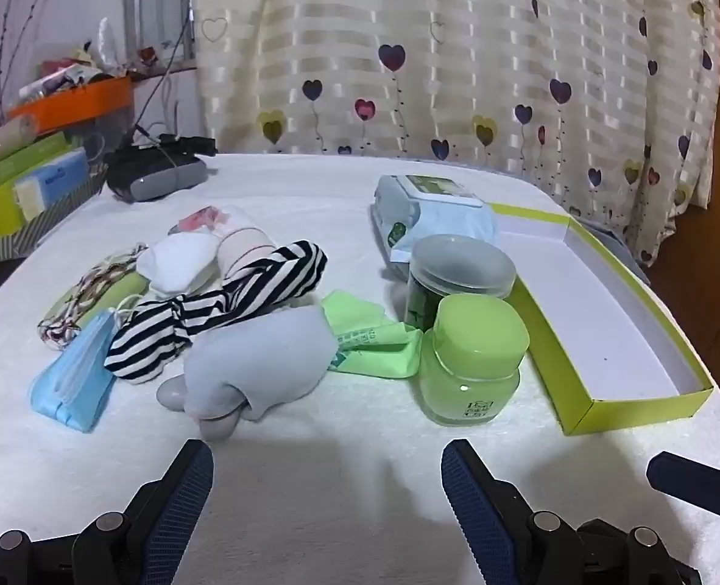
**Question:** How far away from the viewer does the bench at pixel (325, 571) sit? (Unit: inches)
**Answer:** Maybe 5.0 in.

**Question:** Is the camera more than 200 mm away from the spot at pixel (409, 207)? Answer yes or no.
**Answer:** Yes

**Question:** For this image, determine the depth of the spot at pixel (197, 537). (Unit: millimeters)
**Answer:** 130 mm, roughly.

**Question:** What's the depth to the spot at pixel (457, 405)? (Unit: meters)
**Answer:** 0.184 m, roughly.

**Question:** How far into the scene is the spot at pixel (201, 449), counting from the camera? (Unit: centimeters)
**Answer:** About 9.8 cm from the camera.

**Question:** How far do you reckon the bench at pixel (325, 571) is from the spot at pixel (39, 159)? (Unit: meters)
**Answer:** I get 0.714 m.

